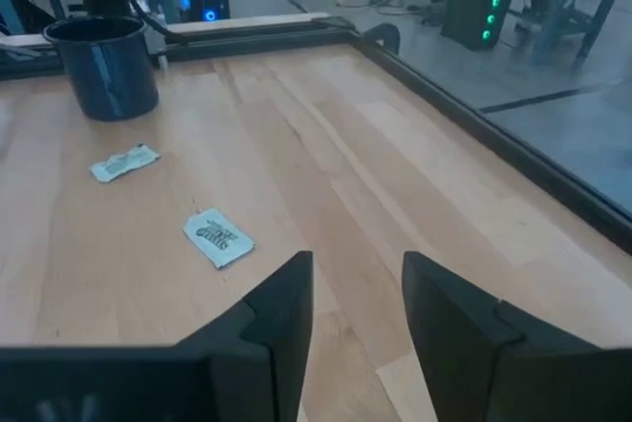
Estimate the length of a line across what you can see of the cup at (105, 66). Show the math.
Real size ≈ 8.5 cm
Endpoints: (67, 74), (149, 58)
Size in pixels = sqrt((149 - 67)^2 + (74 - 58)^2) = 84 px
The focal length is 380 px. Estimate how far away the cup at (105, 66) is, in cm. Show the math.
Depth = focal length * real size / size in pixels = 380 * 8.5 / 84 = 38.5 cm
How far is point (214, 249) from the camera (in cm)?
29.8
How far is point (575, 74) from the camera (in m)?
3.080
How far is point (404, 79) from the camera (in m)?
0.552
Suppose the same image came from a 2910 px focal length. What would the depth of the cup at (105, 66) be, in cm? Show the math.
Depth = focal length * real size / size in pixels = 2910 * 8.5 / 84 = 294.5 cm
